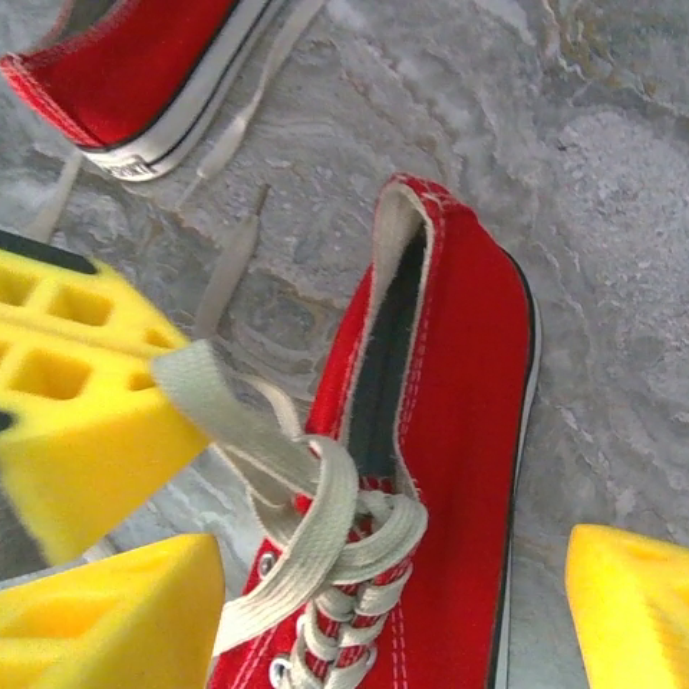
- Suppose a grasp at the current spot misses the red shoe at (132, 78). Seen from the camera, which side of the red shoe at (132, 78) did the empty grasp land on, left or right?
1: right
2: left
- 1
- If something is placed just left of the red shoe at (132, 78) in the picture, is it on the side of the red shoe at (132, 78) that faces the marble at (649, 150)?
1: no
2: yes
- 1
- Suppose a robot drags the marble at (649, 150) a little to the left. Relative to the image, is that away from the centre or toward the centre?
1: toward the centre
2: away from the centre
- 1
